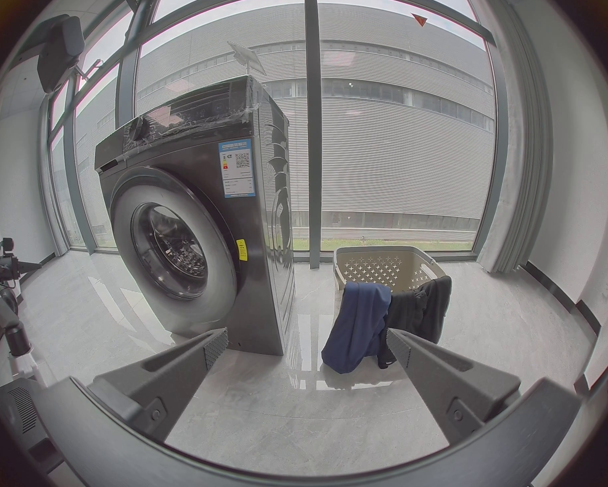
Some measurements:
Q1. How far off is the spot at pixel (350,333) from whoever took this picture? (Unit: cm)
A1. approx. 46.0 centimetres

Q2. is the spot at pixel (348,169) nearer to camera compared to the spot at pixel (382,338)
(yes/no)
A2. no

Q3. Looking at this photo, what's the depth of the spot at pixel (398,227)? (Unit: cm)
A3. approx. 116.2 centimetres

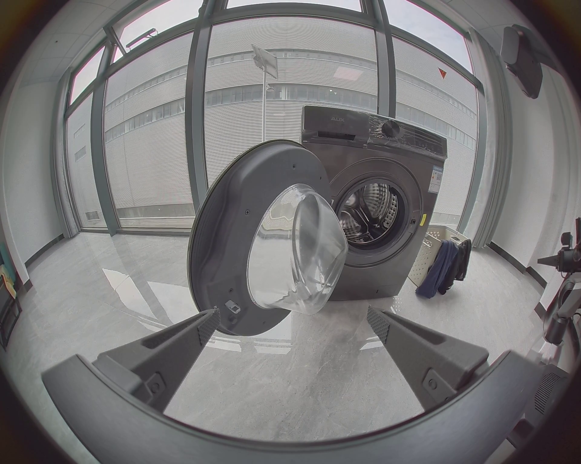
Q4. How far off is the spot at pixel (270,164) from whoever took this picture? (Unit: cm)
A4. approx. 22.3 centimetres

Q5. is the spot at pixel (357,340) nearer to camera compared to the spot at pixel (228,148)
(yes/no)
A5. yes

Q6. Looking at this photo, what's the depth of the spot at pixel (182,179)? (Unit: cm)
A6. approx. 120.1 centimetres

